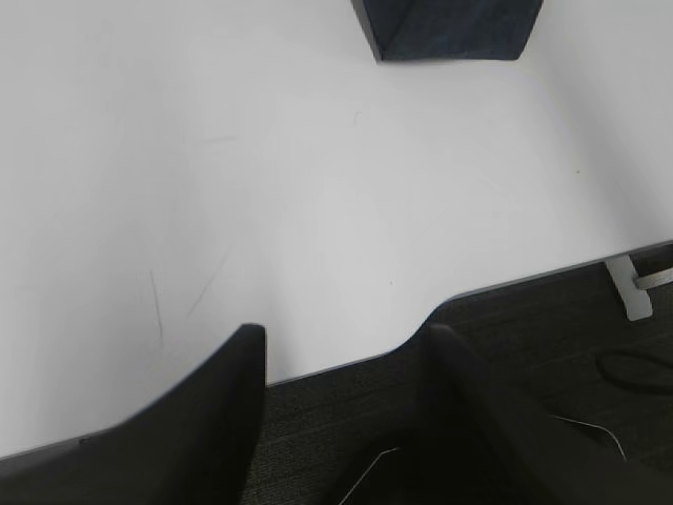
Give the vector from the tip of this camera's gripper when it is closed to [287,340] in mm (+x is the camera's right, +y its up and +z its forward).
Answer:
(-34, -38, 222)

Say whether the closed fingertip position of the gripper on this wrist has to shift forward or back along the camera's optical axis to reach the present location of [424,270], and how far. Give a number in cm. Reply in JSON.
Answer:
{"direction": "forward", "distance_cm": 24.5}

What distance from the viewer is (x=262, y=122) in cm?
40.4

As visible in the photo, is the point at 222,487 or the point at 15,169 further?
the point at 15,169

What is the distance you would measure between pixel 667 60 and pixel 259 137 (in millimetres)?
341

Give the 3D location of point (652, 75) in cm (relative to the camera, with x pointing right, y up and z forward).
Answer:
(25.8, 13.0, 42.6)

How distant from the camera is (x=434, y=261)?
1.207 feet

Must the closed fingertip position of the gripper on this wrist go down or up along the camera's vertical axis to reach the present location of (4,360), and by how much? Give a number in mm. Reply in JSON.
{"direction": "down", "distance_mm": 46}

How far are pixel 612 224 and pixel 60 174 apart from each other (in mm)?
397

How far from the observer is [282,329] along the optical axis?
0.34 m

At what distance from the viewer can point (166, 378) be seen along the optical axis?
1.079 ft

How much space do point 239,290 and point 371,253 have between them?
9.6 cm

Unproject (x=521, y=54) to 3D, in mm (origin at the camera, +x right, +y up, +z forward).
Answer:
(154, 151, 434)

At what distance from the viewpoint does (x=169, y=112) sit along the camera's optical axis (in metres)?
0.40

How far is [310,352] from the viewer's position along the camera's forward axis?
0.34 meters

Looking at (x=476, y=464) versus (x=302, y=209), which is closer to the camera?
(x=476, y=464)

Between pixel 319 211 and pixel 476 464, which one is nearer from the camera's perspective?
pixel 476 464

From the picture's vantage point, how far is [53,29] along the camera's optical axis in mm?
408

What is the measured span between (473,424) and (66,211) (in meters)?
0.35

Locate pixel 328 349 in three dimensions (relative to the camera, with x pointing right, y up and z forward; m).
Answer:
(-0.005, -0.076, 0.342)

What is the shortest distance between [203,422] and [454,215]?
0.33 metres

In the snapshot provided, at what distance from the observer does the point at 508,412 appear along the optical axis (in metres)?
0.08

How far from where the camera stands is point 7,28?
40.4 centimetres

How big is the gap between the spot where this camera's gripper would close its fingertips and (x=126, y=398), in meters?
0.25

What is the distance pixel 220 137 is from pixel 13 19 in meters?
0.19
